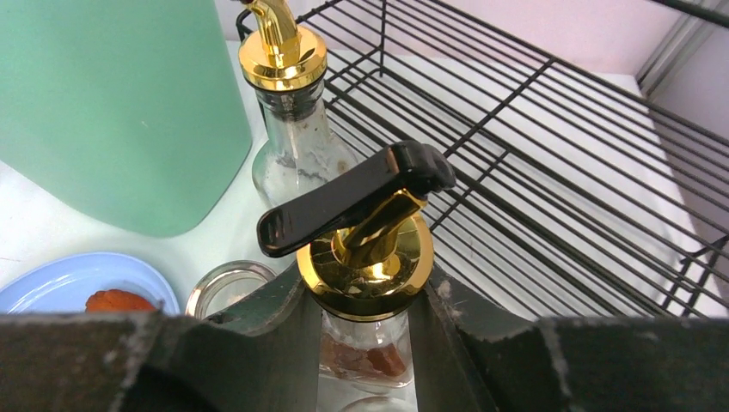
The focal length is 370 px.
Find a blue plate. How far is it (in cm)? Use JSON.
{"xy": [54, 289], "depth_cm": 35.3}
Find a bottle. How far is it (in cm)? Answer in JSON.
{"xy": [304, 156], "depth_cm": 18.2}
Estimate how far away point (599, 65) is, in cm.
55.4
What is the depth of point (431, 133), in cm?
46.7
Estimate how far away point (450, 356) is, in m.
0.07
